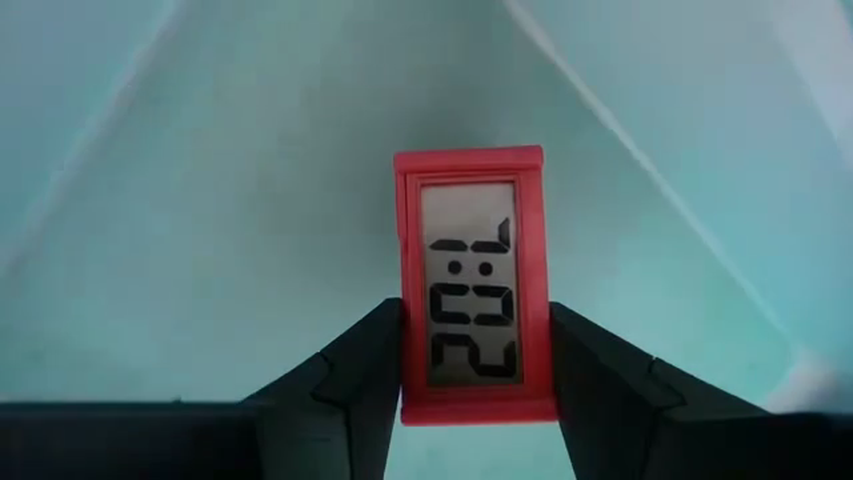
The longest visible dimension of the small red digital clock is 0.058 m.
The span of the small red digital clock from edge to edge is 0.031 m.
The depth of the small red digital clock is 0.095 m.
